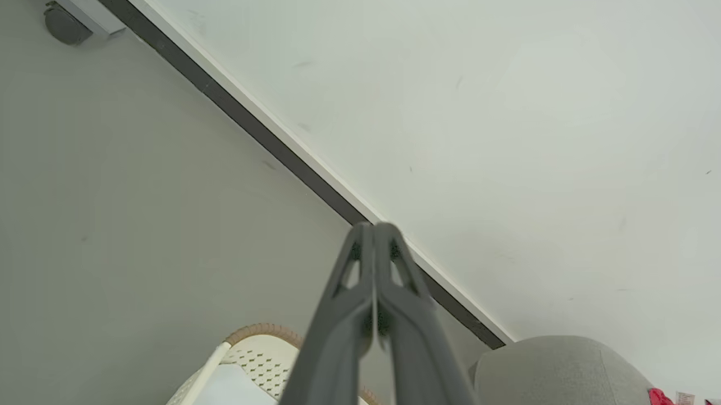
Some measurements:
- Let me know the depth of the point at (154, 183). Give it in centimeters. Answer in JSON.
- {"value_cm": 59.9}
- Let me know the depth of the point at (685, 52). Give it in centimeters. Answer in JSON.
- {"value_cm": 57.4}
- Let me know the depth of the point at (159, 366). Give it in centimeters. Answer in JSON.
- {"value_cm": 47.3}
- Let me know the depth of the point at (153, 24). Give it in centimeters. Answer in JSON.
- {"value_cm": 70.1}
